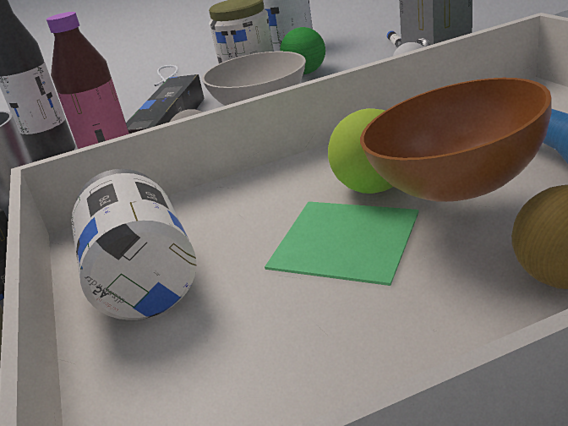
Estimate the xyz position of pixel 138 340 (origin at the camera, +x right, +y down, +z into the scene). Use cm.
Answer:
(-10.4, 9.1, 41.1)

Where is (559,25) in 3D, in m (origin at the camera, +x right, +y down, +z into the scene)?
(0.302, -0.206, 0.651)

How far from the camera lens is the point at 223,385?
364 mm

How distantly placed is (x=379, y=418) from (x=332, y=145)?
30.2 cm

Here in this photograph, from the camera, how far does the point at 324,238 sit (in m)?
0.480

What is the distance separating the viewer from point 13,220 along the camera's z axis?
0.443 metres

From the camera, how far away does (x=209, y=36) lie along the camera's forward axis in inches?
45.75

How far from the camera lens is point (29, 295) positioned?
1.260 ft

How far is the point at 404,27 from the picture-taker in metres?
0.856

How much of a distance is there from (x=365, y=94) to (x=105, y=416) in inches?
16.66

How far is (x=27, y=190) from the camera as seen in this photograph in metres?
0.525

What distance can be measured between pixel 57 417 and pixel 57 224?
0.259m

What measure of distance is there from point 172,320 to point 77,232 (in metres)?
0.096

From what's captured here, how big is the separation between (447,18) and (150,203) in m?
0.567

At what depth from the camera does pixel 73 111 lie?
1.991 feet

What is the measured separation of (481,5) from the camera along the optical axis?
1.030 m

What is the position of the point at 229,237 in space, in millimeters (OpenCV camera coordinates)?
(-48, 22, 508)
